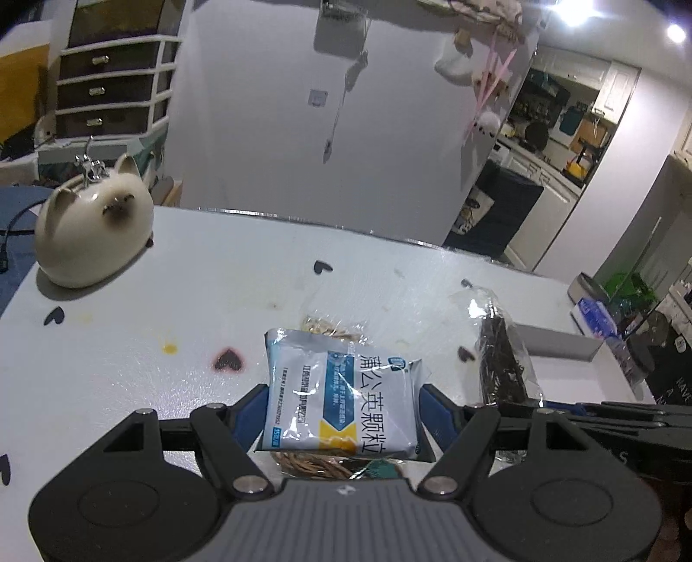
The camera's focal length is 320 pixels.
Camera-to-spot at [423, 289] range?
47.7 cm
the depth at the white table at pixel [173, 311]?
31.5 cm
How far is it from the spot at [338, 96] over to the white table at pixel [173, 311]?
88.5 cm
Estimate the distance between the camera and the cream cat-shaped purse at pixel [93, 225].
25.8 cm
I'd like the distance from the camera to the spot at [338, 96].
84.7 cm
